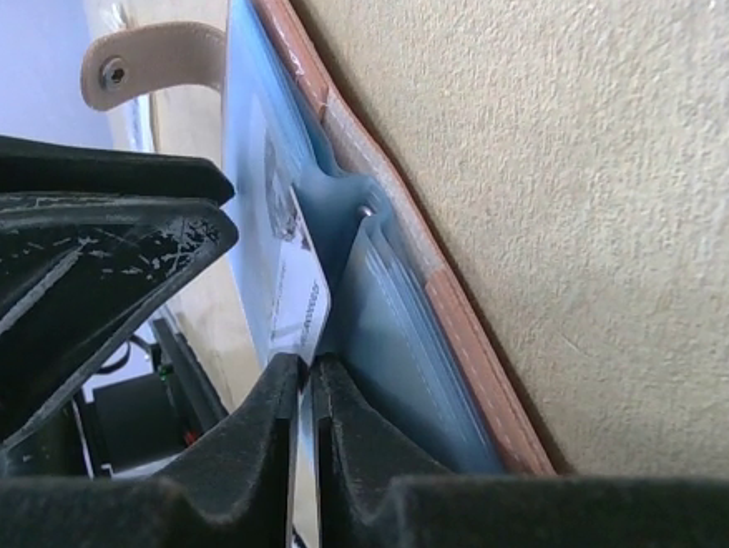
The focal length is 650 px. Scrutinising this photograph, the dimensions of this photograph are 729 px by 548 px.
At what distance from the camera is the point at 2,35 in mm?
578

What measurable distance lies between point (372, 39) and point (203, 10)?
12.1 cm

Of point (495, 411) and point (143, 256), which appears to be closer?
point (495, 411)

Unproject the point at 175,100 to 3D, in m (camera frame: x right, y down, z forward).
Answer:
(-0.086, -0.078, 0.291)

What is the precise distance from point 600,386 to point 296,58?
8.8 centimetres

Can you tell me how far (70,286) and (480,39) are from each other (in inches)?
4.24

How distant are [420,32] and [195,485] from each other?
0.247 feet

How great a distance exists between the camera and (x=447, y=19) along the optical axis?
3.84 inches

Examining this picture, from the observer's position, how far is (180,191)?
17.3 centimetres

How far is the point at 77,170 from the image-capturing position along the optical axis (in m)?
0.16

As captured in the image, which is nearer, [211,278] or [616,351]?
[616,351]

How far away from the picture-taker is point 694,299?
0.07 m

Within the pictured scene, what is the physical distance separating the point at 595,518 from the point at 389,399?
9.0cm

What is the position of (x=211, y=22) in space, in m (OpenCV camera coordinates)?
(-0.050, -0.082, 0.210)

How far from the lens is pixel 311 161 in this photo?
4.96 inches

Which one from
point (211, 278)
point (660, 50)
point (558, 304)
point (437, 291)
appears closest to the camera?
point (660, 50)

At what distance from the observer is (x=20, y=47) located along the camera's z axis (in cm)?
58.7

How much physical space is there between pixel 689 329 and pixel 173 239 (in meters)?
0.11

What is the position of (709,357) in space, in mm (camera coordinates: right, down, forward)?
(36, 9, 70)

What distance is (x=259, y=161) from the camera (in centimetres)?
15.4

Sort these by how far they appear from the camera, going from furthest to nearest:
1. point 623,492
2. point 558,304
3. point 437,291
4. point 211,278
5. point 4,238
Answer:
point 211,278 → point 4,238 → point 437,291 → point 558,304 → point 623,492

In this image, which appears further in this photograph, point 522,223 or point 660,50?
point 522,223

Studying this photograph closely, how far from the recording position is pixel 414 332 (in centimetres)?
11.1
